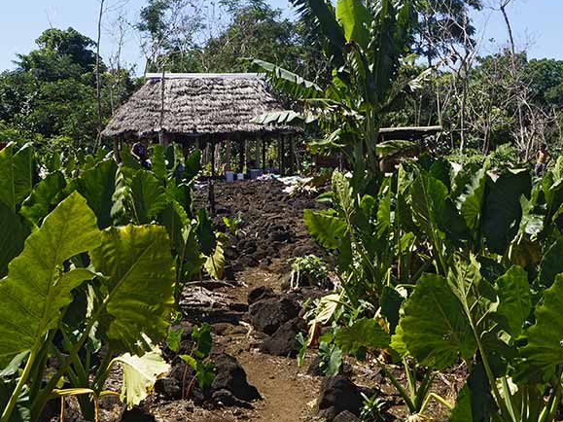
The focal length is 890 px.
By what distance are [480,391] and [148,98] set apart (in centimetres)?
2850

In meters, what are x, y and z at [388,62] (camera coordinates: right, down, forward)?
(1.22, -1.70, 10.06)

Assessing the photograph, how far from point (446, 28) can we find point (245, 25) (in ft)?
57.8

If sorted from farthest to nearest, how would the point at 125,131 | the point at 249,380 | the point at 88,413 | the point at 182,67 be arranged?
the point at 182,67, the point at 125,131, the point at 249,380, the point at 88,413

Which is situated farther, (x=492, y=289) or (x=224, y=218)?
(x=224, y=218)

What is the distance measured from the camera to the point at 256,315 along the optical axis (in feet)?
22.5

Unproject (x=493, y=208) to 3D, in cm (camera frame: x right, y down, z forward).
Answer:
(98, -1, 407)

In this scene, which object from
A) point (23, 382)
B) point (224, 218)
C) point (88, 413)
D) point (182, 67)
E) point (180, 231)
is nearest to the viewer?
point (23, 382)

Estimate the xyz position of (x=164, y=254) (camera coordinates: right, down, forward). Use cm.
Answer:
(-34, 13, 264)

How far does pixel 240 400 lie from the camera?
5.08m

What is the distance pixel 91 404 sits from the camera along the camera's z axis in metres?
4.11

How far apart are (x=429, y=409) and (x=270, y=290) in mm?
3311

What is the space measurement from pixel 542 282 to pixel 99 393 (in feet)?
5.59

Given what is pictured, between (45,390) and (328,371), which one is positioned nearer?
(45,390)

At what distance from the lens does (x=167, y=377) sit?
5.04 metres

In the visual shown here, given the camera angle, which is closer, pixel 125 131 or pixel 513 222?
pixel 513 222

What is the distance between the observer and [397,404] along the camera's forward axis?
15.9 feet

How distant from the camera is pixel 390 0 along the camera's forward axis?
10129mm

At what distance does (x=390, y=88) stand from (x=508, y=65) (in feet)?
78.1

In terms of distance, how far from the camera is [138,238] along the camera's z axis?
103 inches

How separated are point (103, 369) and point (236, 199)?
15603 millimetres

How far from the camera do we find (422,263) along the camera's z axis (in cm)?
640

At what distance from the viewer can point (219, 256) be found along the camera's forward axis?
7525 millimetres
